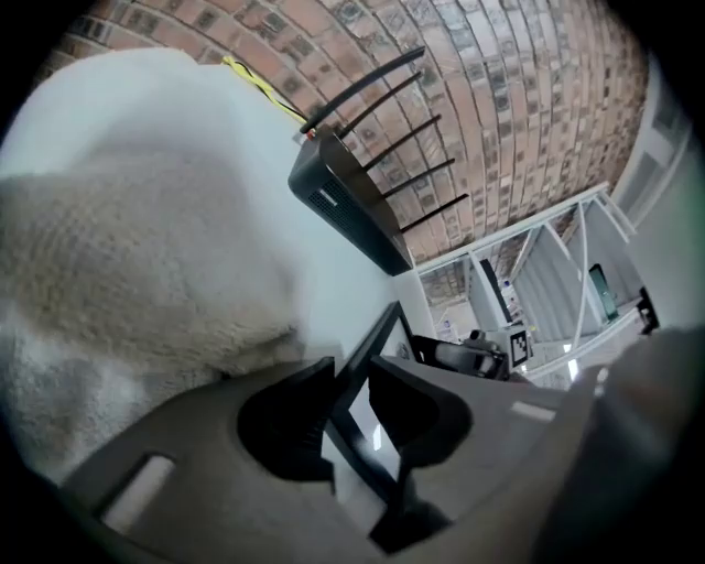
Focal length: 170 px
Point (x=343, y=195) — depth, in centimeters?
15.4 cm
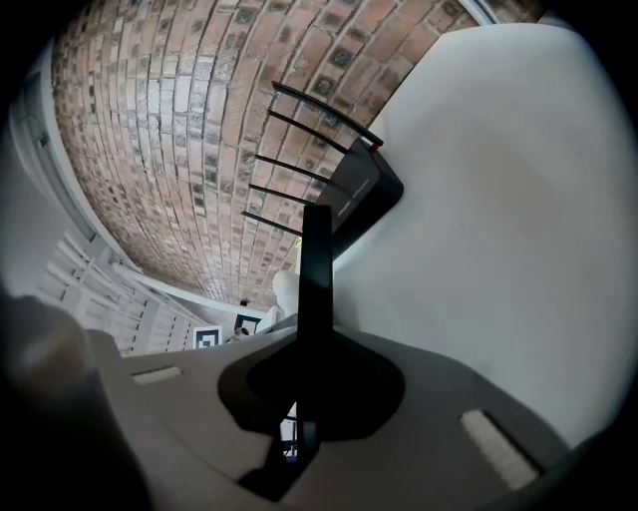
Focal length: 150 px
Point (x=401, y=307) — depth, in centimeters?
13.6 cm
